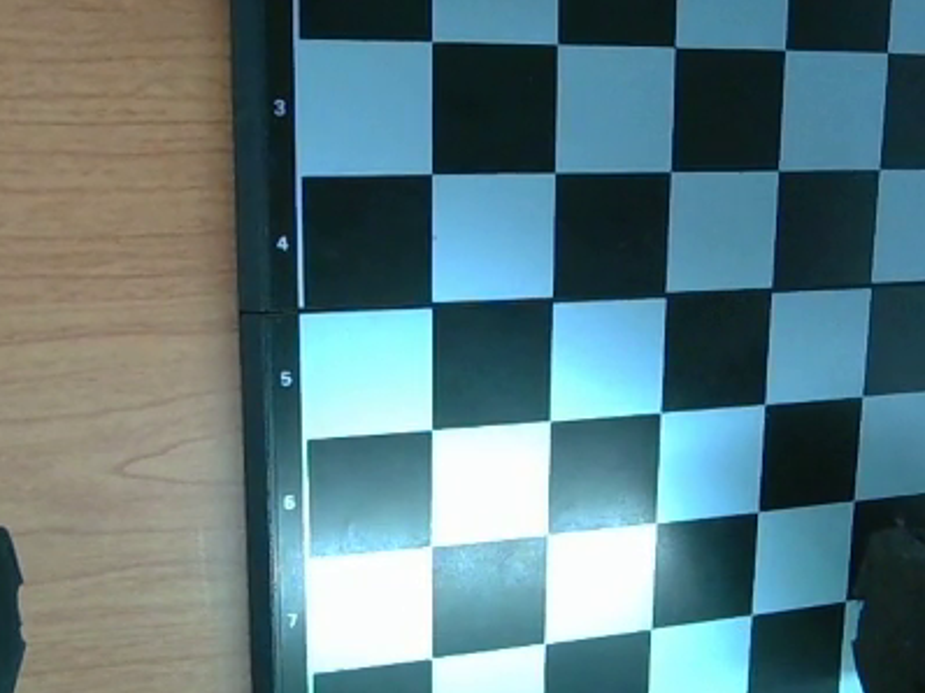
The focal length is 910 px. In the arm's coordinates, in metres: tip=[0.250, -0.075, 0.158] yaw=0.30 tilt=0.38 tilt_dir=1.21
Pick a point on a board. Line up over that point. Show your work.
Board: at (707, 84)
Going straight down, the gripper lands at: (309, 330)
Offset right in the picture: about 0.104 m
Offset up in the picture: about 0.059 m
Picture right, in the arm's axes = (cos(yaw), sin(yaw)) = (cos(0.30), sin(0.30)) = (0.955, 0.296)
Picture up, in the arm's axes = (-sin(yaw), cos(yaw)) = (-0.296, 0.955)
Move = offset right * picture right + offset up * picture up = 0.104 * (0.955, 0.296) + 0.059 * (-0.296, 0.955) = (0.082, 0.087) m
Target = tip + move = (0.250, -0.075) + (0.082, 0.087) = (0.332, 0.012) m
Distance to move = sqrt(0.082^2 + 0.087^2) = 0.120 m
Lined up already (within 0.02 m)? 0.120 >= 0.02, so no
